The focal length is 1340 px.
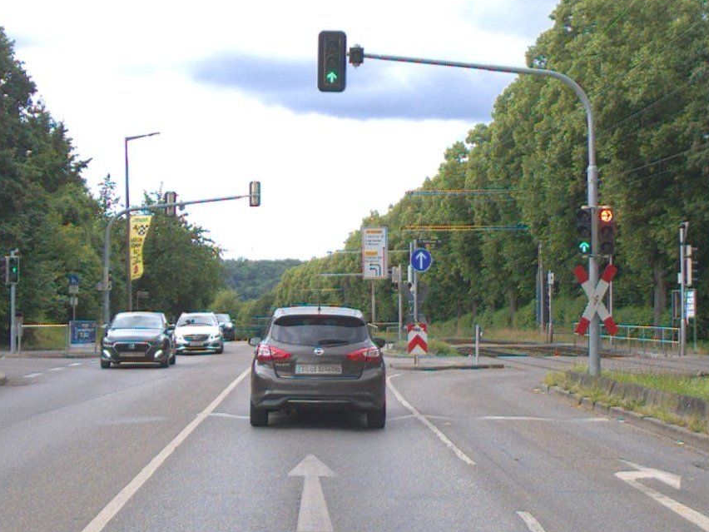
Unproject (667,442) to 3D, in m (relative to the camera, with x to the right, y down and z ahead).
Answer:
(3.69, 1.99, 15.81)

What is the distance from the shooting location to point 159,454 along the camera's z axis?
46.1ft

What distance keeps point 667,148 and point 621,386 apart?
30.2 metres

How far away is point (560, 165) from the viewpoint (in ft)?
205

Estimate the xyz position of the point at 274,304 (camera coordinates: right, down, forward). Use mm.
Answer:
(-987, 453, 16578)

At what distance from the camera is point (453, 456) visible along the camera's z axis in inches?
545

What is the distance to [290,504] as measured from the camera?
10.3 m

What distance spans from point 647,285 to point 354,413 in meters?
42.8

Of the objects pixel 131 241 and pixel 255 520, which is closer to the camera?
pixel 255 520

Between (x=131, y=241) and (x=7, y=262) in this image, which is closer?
(x=7, y=262)

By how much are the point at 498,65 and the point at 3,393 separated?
11357mm

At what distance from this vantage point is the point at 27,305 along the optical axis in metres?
49.8

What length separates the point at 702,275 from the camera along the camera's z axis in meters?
53.0

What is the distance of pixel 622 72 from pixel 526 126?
18.4 meters

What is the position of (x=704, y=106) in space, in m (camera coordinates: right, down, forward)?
(12.94, -5.64, 49.99)

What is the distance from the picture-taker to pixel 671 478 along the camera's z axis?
12374 millimetres

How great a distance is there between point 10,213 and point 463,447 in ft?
125

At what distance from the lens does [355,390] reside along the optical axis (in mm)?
16417

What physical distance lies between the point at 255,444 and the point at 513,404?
25.4 feet

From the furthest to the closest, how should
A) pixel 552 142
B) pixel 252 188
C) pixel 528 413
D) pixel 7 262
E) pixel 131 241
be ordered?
pixel 131 241 > pixel 552 142 > pixel 252 188 > pixel 7 262 > pixel 528 413

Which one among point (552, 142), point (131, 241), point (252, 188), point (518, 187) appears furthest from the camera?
point (131, 241)

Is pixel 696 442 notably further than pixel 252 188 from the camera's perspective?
No

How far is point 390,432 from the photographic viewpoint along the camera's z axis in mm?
16834
